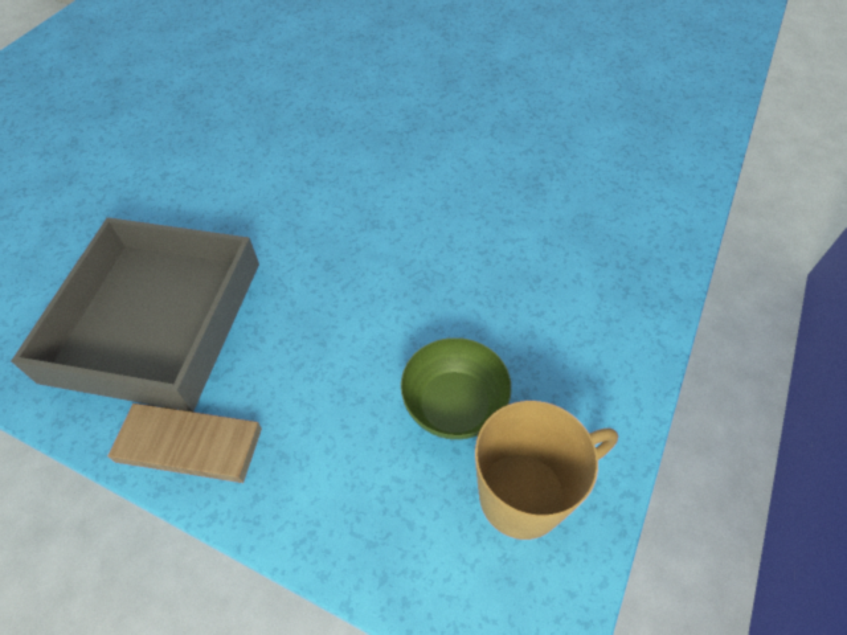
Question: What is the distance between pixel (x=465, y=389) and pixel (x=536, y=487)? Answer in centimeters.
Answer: 11.4

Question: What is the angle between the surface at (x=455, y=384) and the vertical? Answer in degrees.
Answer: 90

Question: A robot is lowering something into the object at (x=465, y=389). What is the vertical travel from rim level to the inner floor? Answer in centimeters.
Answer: 3.5

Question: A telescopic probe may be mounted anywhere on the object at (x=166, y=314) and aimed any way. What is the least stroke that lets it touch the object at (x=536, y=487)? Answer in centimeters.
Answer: 28.1

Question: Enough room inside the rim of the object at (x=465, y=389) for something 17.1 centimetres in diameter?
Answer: No.

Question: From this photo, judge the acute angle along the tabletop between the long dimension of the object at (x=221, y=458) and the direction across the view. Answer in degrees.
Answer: 9

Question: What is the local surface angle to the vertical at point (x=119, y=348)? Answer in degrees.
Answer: 90

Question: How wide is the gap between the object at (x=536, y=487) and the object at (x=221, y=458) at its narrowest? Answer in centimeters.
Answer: 21.0

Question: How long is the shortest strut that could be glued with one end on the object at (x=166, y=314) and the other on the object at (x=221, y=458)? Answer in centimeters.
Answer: 0.6

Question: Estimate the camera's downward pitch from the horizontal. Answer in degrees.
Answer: 56

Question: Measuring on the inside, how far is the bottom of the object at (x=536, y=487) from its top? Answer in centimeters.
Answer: 9.2

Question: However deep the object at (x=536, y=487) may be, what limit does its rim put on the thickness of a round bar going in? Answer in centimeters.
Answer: 9.0

